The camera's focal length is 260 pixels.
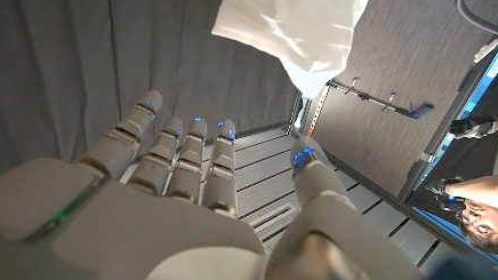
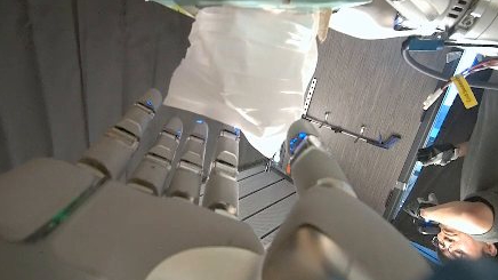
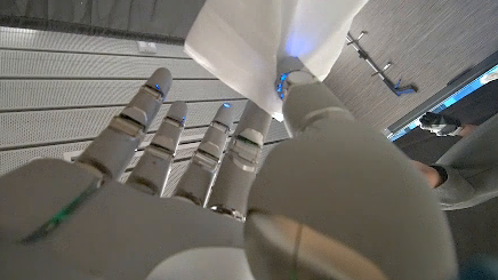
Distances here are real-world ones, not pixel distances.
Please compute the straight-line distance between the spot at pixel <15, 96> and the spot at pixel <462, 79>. roughly 2486 millimetres
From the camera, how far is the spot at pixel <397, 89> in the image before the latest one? roughly 1913 millimetres
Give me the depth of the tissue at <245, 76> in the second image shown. roughly 157 millimetres
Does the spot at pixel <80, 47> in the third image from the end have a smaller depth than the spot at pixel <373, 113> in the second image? yes
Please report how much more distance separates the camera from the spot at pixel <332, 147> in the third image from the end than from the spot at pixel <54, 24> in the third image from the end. roughly 2027 millimetres
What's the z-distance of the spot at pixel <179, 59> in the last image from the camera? roughly 1905 millimetres
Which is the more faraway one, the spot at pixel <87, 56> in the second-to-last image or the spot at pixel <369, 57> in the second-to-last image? the spot at pixel <369, 57> in the second-to-last image
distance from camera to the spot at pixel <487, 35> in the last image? roughly 1588 millimetres
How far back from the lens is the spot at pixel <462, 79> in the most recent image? roughly 1683 millimetres
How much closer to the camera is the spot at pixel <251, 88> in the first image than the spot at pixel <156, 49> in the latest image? 849 millimetres
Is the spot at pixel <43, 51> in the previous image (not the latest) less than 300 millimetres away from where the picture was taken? no
